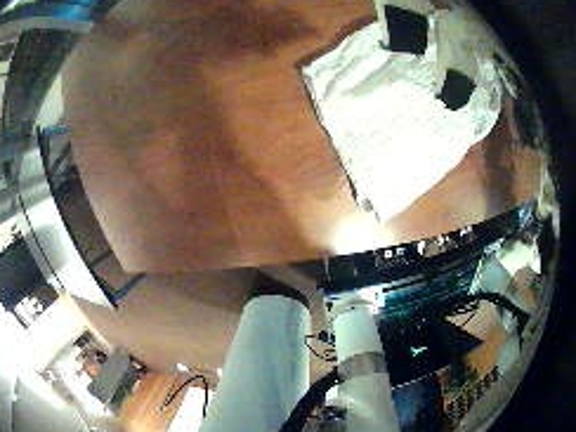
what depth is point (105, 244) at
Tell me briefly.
Its depth is about 118.1 centimeters.
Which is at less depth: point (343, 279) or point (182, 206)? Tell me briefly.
Going with point (182, 206).
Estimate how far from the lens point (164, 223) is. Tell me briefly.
The camera is 25.7 centimeters from point (164, 223).
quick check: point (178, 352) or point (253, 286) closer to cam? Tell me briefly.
Pretty sure it's point (253, 286).
